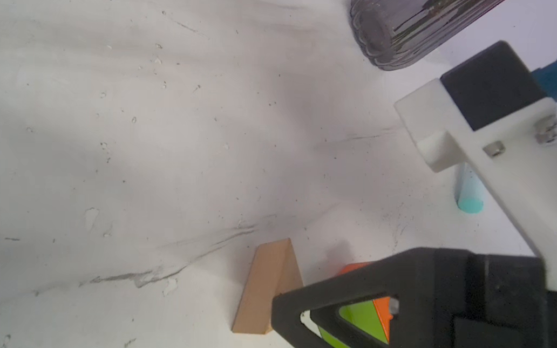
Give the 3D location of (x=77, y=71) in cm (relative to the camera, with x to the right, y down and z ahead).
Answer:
(-10.9, -5.3, 18.1)

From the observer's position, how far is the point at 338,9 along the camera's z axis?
42.5cm

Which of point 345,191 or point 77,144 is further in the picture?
point 345,191

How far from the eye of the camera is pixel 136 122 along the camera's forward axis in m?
0.200

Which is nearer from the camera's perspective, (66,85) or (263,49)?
(66,85)

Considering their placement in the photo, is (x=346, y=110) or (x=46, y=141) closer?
(x=46, y=141)

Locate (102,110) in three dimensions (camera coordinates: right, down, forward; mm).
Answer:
(-97, -33, 186)

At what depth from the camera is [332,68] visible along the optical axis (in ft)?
1.260

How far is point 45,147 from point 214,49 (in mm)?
144

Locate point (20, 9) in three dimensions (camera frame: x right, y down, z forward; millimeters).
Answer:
(-132, -80, 166)

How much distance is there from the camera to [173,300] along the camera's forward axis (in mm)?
189

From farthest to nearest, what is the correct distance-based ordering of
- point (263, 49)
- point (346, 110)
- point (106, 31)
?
point (346, 110) → point (263, 49) → point (106, 31)

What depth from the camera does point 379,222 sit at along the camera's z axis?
370mm

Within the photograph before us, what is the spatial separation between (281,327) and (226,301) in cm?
4.7

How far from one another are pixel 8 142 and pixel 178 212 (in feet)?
0.311

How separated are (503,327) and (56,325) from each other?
164 millimetres

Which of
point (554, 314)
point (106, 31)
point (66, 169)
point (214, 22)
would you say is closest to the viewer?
point (554, 314)

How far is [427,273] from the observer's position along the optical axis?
0.460 feet

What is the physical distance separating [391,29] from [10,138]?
0.380 metres

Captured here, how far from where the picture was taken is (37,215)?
148mm

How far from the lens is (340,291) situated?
0.537 feet

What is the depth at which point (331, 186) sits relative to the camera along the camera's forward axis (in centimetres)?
32.8

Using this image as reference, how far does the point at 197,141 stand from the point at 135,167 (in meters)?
0.050
